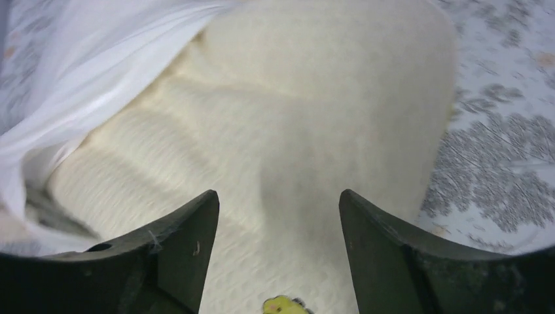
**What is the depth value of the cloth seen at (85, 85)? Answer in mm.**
That's 348 millimeters.

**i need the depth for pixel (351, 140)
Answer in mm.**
Pixel (351, 140) sits about 228 millimeters away.

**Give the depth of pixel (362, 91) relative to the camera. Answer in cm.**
Depth: 23.1 centimeters.

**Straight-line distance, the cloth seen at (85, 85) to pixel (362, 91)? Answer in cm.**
My estimate is 33.3 centimeters.

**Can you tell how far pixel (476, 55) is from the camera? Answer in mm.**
Roughly 270 millimeters from the viewpoint.

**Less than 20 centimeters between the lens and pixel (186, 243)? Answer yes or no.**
yes

